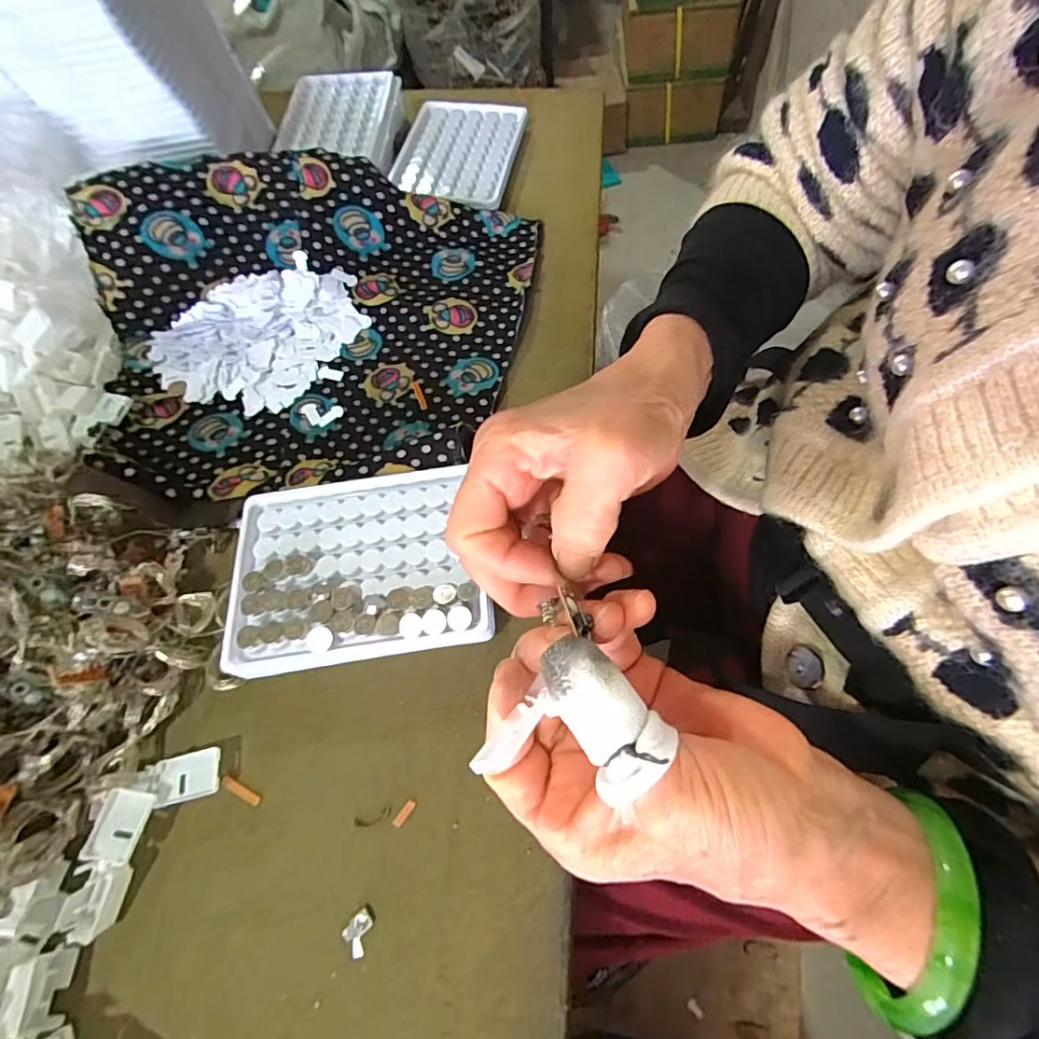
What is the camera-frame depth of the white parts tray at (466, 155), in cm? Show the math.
Edge pixels: (406, 135), (515, 160)
Physical span parallel to the image plane ≈ 9.5 cm
Span in the image = √((515 - 406)² + (160 - 135)²) = 112 px
Focal length ≈ 520 px
Depth = focal length · physical span / span in the image = 520 · 9.5 / 112 = 44.1 cm
